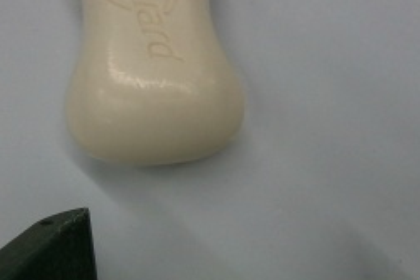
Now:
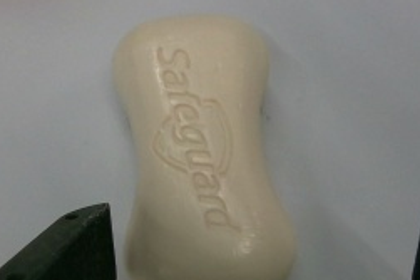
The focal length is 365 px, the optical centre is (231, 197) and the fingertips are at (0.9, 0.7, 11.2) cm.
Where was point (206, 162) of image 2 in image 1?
[151, 3]
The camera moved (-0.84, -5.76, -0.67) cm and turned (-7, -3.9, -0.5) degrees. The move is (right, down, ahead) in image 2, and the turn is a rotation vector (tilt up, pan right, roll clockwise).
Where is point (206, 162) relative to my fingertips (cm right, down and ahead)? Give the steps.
Same point in image 1: (151, 3)
Lens distortion: small
Without the rotation = (151, 3) rotated by (7, 3.9, 0.5) degrees = (174, -56)
Shift in y = -56 − 162 = -218 px
Pixels from centre = -56 − 197 = -253 px
Depth = (focal length × move down − pixels from centre × move ahead) ÷ shift = (365 × (-5.76) − (-253) × (-0.67)) ÷ (-218) = (-2102.4 − 169.51) ÷ (-218) = -2271.91 ÷ (-218) = 10.4 cm
Right of the camera = (x − centre x) × depth ÷ focal length = (206 − 231) × 10.4 ÷ 365 = -0.7 cm
Down from the camera = (y − centre y) × depth ÷ focal length = (162 − 197) × 10.4 ÷ 365 = -1.0 cm
Offset = (right, down, depth) − fingertips = (-0.7, -1.0, 10.4) − (0.9, 0.7, 11.2) = (-1.6, -1.7, -0.8) cm
Is that point where the fingertips would close? no
